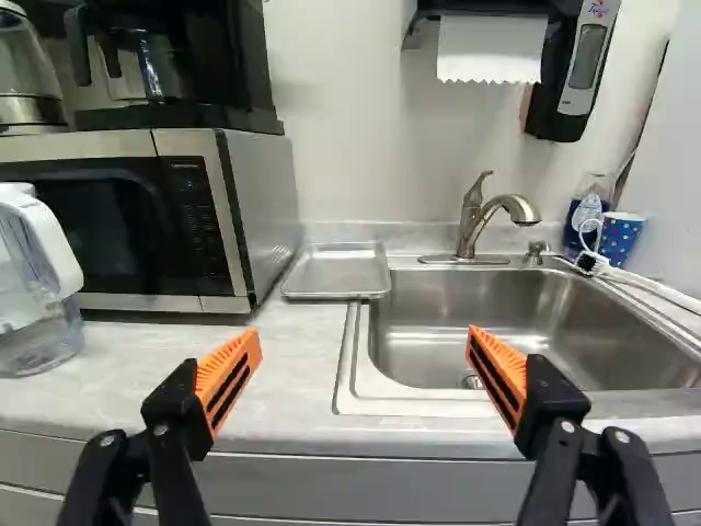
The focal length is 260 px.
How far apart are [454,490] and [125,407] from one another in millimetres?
433

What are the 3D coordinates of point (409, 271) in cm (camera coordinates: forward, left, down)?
(71.9, -13.4, -0.5)

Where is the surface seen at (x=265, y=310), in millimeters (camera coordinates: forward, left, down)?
(527, 191, 75)

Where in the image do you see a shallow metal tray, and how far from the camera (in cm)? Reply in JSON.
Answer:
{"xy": [337, 273], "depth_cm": 66.2}

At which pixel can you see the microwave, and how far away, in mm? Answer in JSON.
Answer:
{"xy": [165, 213], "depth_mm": 391}

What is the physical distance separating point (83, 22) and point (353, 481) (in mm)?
741

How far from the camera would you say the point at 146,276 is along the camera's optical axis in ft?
1.441

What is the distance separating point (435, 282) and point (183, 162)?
0.612 meters

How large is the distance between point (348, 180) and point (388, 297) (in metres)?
0.373

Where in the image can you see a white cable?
[666, 293]

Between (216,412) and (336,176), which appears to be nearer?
(216,412)

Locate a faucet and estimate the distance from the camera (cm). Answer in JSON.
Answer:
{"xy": [483, 219], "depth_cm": 64.2}

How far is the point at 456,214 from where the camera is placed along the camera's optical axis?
0.804 metres

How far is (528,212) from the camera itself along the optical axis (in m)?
0.495

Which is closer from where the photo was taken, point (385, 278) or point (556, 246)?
point (385, 278)

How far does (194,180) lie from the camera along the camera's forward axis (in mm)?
369

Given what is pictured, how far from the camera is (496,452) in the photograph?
11.81 inches

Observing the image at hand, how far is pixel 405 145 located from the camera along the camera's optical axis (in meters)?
0.727

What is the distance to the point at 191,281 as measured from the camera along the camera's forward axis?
1.443ft

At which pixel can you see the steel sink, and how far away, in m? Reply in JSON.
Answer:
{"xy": [492, 323], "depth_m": 0.750}

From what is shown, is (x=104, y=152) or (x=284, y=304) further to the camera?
(x=284, y=304)

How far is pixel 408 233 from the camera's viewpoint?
81.1 centimetres
